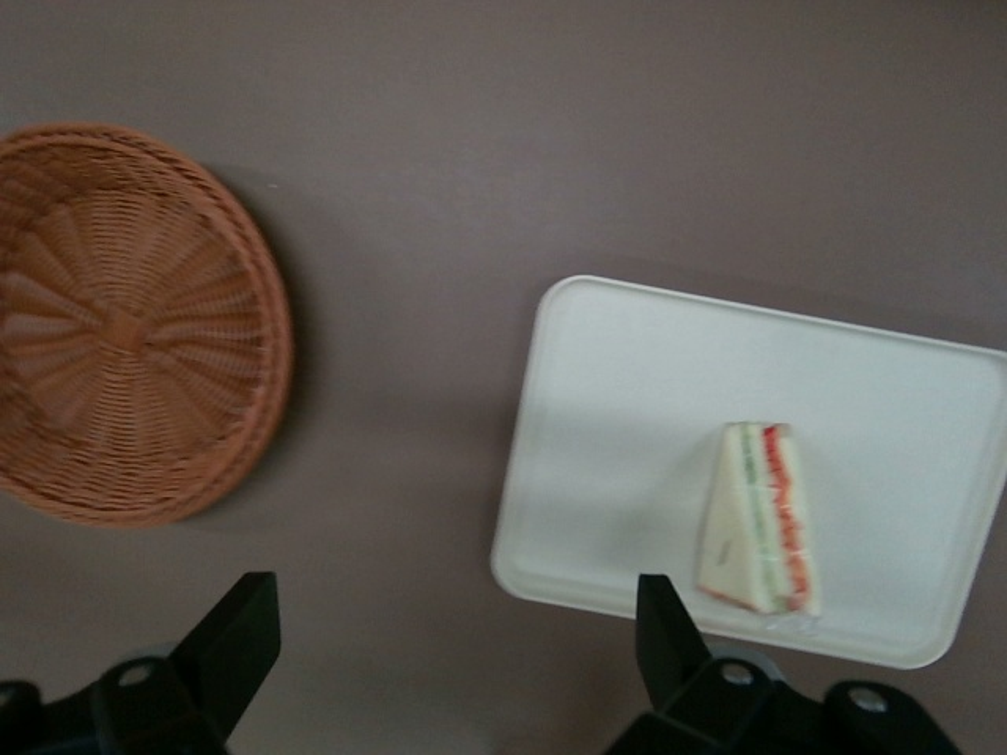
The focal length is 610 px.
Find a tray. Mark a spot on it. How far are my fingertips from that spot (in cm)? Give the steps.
Where the fingertips would meet: at (462, 581), depth ≈ 16.3 cm
Tray: at (631, 409), depth ≈ 48.0 cm
Forward = object depth − fingertip depth = 48.0 − 16.3 = 31.7 cm
Right of the fingertips ≈ 10.9 cm
Down from the fingertips ≈ -3.4 cm
Distance = √(forward² + right² + down²) = √(31.7² + 10.9² + (-3.4)²) = 33.7 cm
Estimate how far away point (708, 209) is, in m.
0.46
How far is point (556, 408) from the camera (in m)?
0.48
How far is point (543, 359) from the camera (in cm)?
47.6
